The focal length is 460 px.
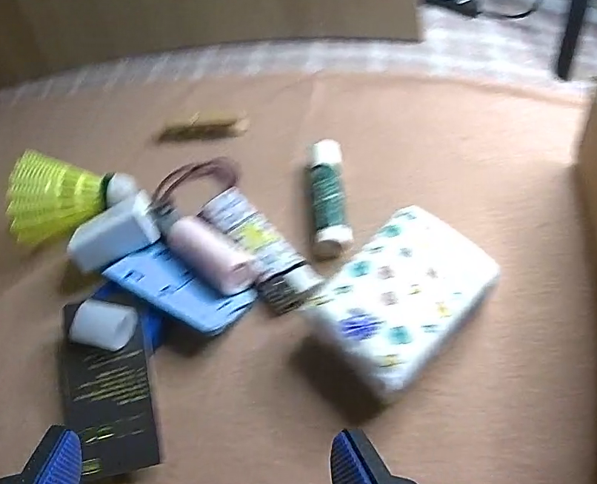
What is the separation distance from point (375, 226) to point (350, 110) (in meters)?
0.096

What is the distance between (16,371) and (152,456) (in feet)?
0.391

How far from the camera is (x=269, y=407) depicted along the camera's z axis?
19.5cm

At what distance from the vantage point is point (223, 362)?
21.1 centimetres

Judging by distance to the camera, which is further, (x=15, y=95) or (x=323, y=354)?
(x=15, y=95)

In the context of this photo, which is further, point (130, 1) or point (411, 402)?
point (130, 1)

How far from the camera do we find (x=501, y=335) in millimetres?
196

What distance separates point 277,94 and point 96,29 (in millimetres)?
218

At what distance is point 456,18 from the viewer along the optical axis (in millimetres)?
352

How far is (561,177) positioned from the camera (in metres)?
0.240

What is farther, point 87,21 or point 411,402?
point 87,21

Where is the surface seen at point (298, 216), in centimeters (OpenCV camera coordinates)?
(0.0, -1.4, 25.4)

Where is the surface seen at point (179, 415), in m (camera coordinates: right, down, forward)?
(-0.055, 0.082, 0.199)

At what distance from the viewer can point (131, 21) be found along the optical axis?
37.7cm

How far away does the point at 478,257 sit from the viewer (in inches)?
7.52

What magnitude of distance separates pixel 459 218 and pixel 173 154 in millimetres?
190

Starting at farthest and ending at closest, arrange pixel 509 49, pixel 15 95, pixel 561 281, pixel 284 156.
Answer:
pixel 15 95 > pixel 509 49 > pixel 284 156 > pixel 561 281

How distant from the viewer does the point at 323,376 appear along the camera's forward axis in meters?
0.200

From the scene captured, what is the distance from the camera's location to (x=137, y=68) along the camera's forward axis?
394mm

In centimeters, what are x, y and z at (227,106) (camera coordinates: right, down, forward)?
(-4.8, -10.1, 32.3)

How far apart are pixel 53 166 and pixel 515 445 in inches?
11.75

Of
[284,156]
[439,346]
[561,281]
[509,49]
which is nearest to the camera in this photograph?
[439,346]

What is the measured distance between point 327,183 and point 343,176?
0.023 m
